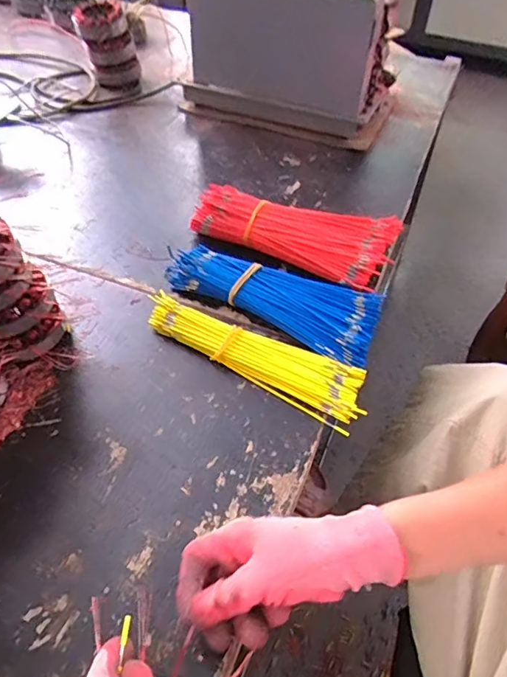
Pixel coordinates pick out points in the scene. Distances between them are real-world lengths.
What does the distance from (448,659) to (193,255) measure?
1.617ft

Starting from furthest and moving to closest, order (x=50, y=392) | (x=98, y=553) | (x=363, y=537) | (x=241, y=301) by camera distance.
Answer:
(x=241, y=301), (x=50, y=392), (x=98, y=553), (x=363, y=537)

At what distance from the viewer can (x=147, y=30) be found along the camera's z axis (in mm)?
1094

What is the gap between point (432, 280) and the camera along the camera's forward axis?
1460 millimetres

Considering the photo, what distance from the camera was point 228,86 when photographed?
0.848 metres

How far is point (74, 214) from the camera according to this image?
675mm

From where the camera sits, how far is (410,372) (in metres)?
1.206

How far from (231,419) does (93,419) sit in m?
0.130

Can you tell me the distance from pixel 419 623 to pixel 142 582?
302 mm

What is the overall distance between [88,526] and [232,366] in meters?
0.199

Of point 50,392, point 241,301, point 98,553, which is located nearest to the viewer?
point 98,553

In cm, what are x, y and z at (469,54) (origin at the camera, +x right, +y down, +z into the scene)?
(98.2, -128.2, 228.2)

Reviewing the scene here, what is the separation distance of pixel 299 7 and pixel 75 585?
79.8cm

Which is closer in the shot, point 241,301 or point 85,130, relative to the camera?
point 241,301

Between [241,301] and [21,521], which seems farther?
[241,301]

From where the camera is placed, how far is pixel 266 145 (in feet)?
2.670

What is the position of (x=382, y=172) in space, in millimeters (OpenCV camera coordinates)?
(200, -254, 771)

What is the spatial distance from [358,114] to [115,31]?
0.452 metres

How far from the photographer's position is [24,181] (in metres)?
0.746

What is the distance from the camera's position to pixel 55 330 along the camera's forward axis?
0.513 m

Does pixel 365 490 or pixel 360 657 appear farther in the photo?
pixel 360 657

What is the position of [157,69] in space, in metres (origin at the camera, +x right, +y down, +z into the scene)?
(-0.198, -0.554, 1.066)

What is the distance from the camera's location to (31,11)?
116.8cm
